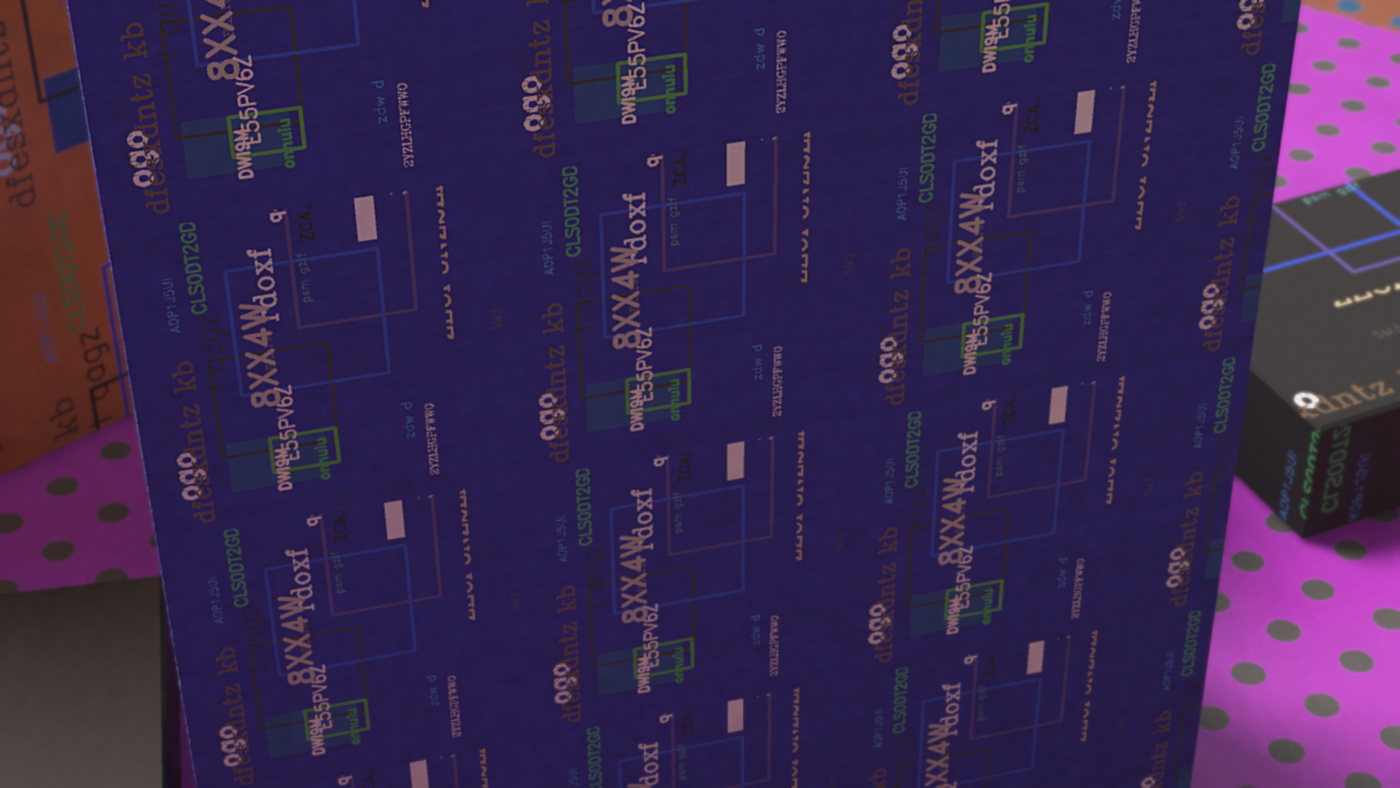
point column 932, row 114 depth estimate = 365mm.
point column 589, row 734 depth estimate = 415mm.
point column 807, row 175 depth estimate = 365mm.
